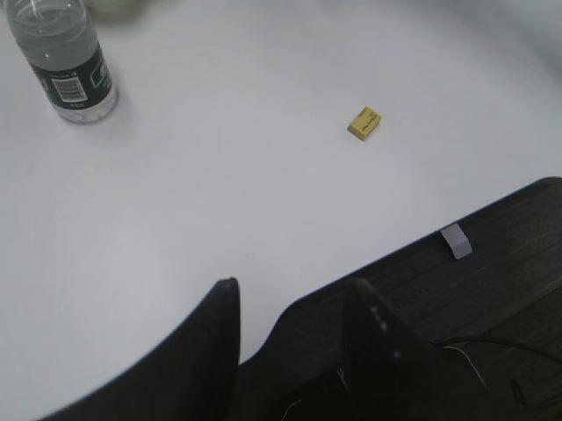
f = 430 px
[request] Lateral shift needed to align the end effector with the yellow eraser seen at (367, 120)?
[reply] right 8 cm
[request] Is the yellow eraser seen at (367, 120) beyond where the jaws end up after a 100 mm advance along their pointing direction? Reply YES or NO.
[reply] YES
